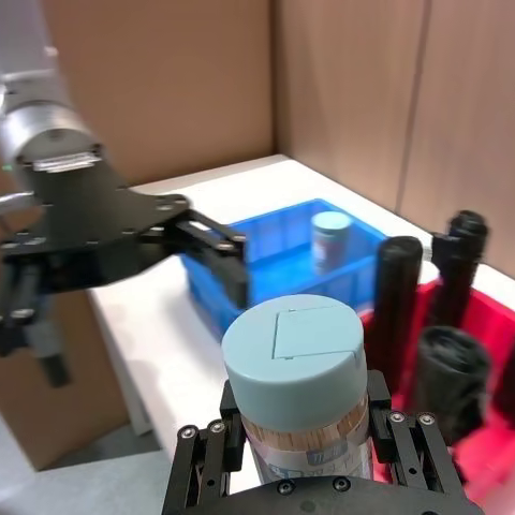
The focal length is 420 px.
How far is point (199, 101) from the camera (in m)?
0.846
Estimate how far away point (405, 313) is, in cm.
36.8
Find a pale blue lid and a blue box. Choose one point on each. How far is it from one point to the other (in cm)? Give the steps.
Pale blue lid: pixel (293, 349), depth ≈ 12.8 cm
Blue box: pixel (279, 235), depth ≈ 62.0 cm
Gap across the image ≈ 6.5 cm
Depth gap = 62.0 − 12.8 = 49.2 cm
Total distance = √(gap across the image² + depth gap²) = √(6.5² + 49.2²) = 49.6 cm
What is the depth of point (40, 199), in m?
0.214
